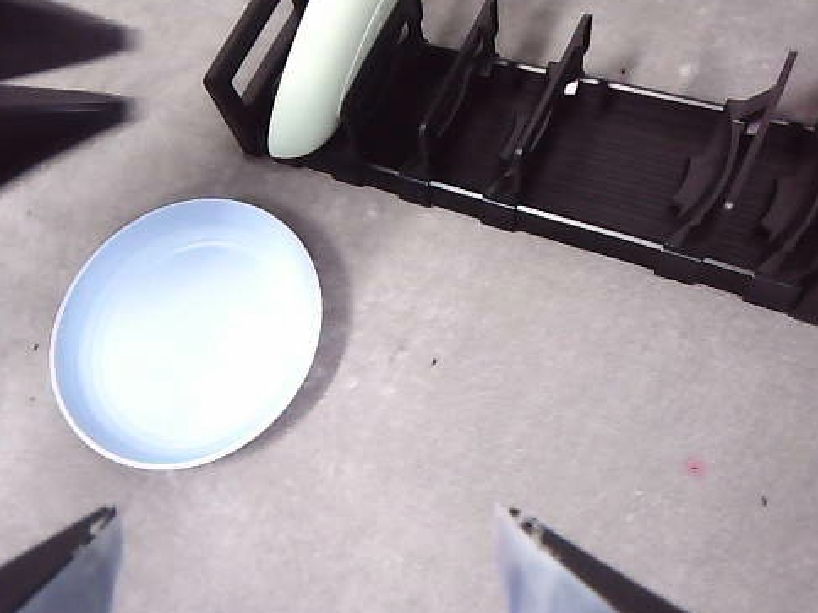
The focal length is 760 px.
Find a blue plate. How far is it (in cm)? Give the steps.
Position in the image: (190, 333)
Edge pixels: (81, 439), (292, 229)
Span in the image = √((292 - 81)² + (439 - 229)²) = 298 px
True span ≈ 19.8 cm
Distance = focal length · true span / span in the image = 760 · 19.8 / 298 = 50.5 cm
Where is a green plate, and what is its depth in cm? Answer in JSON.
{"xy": [333, 54], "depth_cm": 41.9}
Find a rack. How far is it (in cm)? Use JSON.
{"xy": [561, 144], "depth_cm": 50.1}
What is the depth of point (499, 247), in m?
0.50
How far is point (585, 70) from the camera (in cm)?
52.5
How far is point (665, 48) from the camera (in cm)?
51.4
